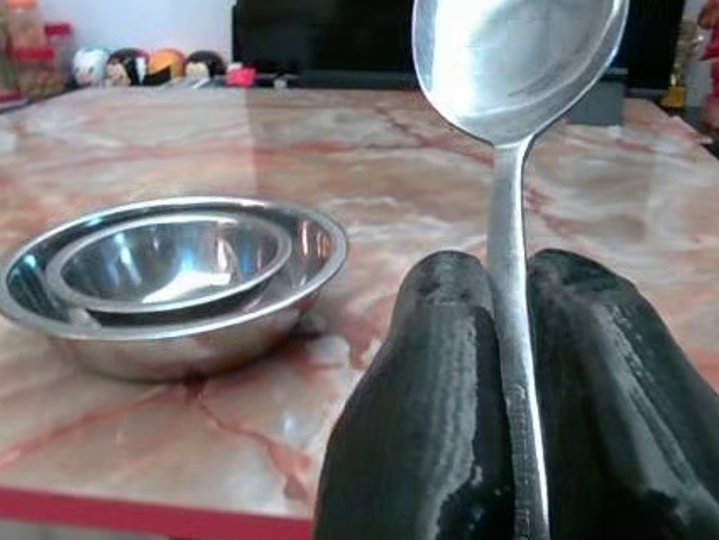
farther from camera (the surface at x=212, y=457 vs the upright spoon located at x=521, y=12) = surface at x=212, y=457
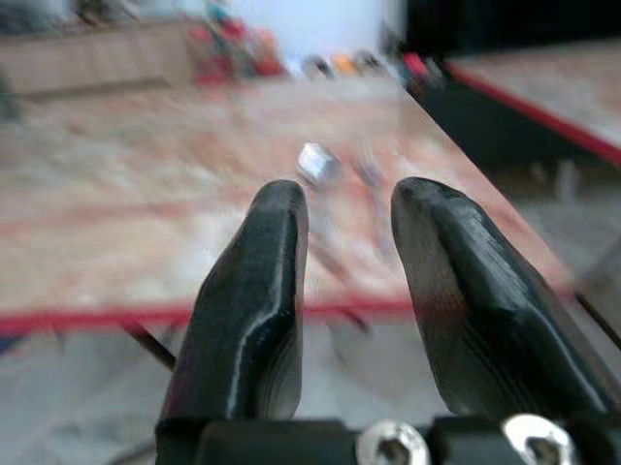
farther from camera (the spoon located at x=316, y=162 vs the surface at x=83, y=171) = surface at x=83, y=171
